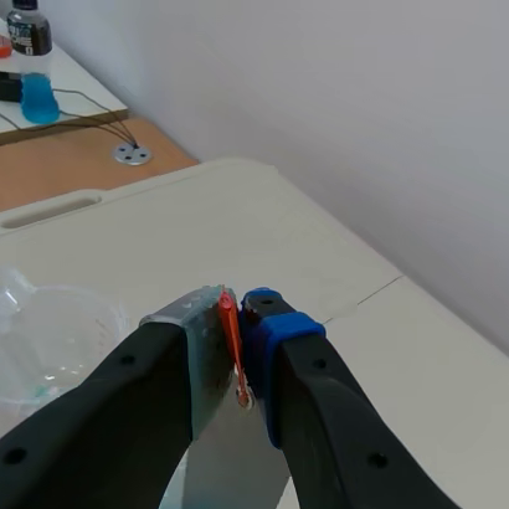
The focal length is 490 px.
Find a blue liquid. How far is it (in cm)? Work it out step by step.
Location: (39, 104)
Edge pixels: (40, 75), (40, 123)
Size in the image = 123 - 75 = 48 px
Real size ~ 8.9 cm
Distance = focal length * real size / size in the image = 490 * 8.9 / 48 = 90.9 cm
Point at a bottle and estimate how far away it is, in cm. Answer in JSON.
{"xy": [27, 25], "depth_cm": 81.9}
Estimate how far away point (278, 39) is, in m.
0.71
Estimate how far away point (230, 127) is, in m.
0.87
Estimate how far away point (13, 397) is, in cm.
34.8
